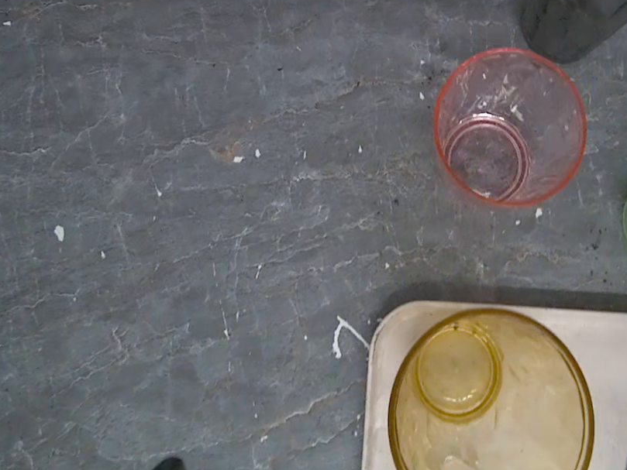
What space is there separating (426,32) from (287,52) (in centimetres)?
10.2

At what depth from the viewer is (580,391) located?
0.20 meters

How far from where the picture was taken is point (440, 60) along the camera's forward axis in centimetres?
36.3

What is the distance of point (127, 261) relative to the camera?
38.6cm

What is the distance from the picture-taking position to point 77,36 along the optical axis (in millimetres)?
408

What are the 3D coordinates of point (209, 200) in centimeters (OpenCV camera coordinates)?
(-6.8, -2.4, 38.0)

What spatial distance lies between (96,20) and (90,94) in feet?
0.17

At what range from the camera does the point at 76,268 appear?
391 millimetres

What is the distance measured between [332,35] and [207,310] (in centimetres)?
20.2

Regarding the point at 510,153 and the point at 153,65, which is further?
the point at 153,65

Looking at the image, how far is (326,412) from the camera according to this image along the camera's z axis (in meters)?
0.35

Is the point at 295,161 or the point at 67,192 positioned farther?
the point at 67,192

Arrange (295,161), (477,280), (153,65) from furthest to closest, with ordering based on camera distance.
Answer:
1. (153,65)
2. (295,161)
3. (477,280)

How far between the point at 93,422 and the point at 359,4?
1.062ft

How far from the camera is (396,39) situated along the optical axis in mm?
369

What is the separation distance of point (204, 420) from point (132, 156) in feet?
0.58

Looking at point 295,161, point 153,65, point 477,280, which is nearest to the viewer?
point 477,280

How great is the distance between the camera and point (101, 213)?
392 mm

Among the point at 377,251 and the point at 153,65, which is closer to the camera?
the point at 377,251

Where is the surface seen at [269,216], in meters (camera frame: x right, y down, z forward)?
(-0.027, -0.013, 0.372)

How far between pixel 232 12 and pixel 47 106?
0.14 meters

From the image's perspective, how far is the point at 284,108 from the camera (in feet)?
1.24

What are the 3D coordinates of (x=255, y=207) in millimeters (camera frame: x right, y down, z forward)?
(-37, -20, 375)
